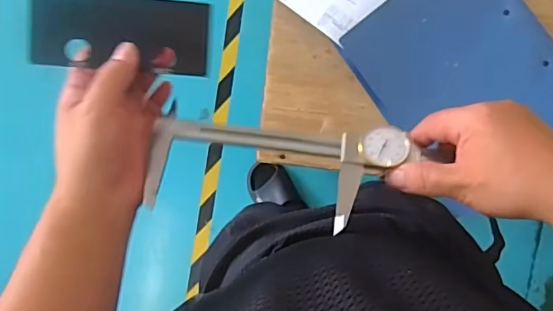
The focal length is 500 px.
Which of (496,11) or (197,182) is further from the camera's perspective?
(197,182)

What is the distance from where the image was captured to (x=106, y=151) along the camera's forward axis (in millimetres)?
344

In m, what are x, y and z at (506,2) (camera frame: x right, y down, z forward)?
(0.307, -0.204, 0.660)

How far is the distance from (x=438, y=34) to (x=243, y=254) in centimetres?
39.1

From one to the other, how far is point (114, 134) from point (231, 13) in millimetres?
987

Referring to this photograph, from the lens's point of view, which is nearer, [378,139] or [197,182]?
[378,139]

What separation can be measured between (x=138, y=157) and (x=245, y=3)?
95.3 centimetres

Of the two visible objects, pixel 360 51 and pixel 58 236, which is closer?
pixel 58 236

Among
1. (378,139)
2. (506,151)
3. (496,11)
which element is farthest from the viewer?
(496,11)

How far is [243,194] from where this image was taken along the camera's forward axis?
1.284 meters

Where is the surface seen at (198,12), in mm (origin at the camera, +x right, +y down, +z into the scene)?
(-289, -527, 1828)

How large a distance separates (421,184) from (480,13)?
410 millimetres

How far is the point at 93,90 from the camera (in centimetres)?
34.3

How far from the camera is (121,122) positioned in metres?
0.351

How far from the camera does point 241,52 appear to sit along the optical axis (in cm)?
126.7

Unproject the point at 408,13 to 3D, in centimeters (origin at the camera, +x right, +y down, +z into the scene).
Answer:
(17.6, -18.9, 66.1)

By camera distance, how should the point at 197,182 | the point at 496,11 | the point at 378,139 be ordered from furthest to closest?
the point at 197,182
the point at 496,11
the point at 378,139

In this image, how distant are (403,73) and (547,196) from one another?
39.5cm

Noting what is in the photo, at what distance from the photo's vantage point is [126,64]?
35.6cm

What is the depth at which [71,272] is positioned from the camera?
1.093 ft

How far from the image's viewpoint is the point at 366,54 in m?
0.674

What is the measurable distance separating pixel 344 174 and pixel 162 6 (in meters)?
1.543

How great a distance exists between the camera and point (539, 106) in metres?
0.682
